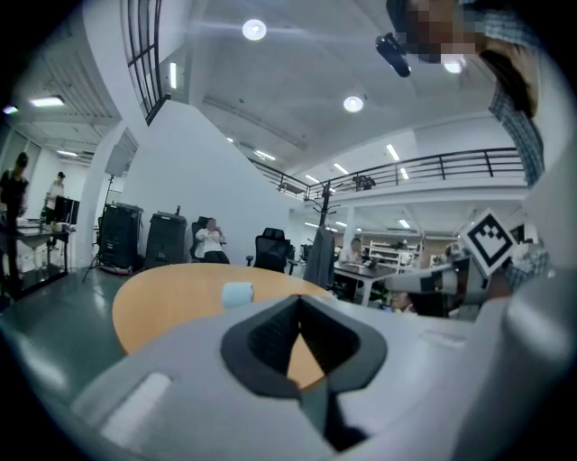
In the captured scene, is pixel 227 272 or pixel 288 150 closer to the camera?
pixel 227 272

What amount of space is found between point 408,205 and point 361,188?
4.450ft

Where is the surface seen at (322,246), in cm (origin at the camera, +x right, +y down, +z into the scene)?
(22.7, 12.6, 103.6)

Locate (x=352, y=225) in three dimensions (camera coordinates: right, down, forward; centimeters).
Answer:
(147.9, -11.4, 324.6)

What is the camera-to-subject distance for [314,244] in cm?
105.8

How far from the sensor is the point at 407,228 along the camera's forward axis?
384.4 centimetres

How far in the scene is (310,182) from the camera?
6058 millimetres

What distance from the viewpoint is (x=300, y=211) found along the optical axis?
4523mm

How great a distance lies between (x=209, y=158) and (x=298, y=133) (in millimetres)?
3454

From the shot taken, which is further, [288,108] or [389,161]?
[389,161]

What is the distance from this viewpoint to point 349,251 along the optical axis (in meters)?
2.075

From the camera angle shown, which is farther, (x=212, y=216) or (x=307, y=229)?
(x=307, y=229)

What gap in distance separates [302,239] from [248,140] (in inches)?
176.14

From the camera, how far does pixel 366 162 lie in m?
4.348

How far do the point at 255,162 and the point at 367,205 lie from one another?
3.352 metres

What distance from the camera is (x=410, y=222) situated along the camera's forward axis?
342.7 cm

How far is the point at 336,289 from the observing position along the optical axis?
6.932ft

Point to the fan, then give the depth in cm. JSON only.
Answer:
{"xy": [237, 293], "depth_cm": 21.0}
